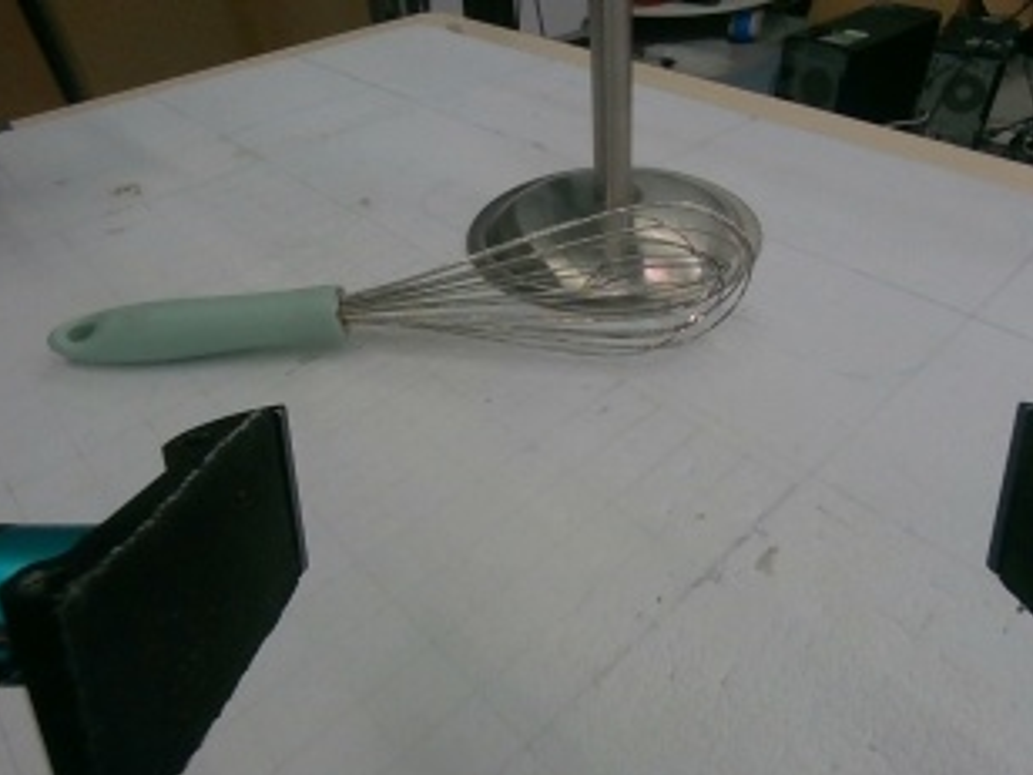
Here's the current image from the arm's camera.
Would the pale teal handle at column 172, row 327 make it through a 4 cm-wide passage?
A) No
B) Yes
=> B
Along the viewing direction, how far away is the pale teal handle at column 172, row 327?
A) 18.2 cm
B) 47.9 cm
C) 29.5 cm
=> C
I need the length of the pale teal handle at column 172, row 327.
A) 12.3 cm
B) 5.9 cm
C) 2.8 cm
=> A
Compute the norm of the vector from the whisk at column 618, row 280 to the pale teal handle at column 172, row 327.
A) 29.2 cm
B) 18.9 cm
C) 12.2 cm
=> B
